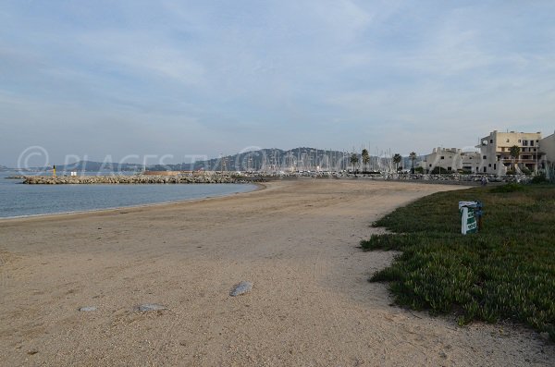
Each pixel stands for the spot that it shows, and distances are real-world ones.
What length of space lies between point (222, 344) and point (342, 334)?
1408 mm

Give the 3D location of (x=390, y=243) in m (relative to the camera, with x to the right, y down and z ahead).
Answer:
(2.76, 1.46, 8.92)

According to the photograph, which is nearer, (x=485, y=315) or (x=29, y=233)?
(x=485, y=315)

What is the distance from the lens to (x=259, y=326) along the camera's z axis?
15.1ft

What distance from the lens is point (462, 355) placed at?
149 inches

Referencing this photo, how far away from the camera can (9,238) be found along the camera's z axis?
42.0ft

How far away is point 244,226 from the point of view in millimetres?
14781

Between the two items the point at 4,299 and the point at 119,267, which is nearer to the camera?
the point at 4,299

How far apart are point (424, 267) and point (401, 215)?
348 inches

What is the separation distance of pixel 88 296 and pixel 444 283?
18.3 feet

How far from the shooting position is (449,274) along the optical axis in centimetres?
578

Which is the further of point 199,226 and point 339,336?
point 199,226

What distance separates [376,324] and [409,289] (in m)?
1.12

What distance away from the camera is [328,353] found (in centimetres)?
390

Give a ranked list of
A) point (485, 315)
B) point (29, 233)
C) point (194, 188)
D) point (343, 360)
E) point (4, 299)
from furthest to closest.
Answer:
point (194, 188) > point (29, 233) > point (4, 299) > point (485, 315) > point (343, 360)

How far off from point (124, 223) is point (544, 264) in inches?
620

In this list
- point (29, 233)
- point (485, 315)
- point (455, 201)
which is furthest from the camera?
point (455, 201)

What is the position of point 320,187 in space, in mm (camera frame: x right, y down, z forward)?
(6257, 538, 53344)

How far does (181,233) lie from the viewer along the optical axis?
43.3 feet

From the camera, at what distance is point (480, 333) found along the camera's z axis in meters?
4.23

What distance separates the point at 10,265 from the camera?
8.45m

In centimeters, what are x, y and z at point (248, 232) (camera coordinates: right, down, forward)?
(-102, 172, 1290)

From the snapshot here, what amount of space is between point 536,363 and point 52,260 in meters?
9.71
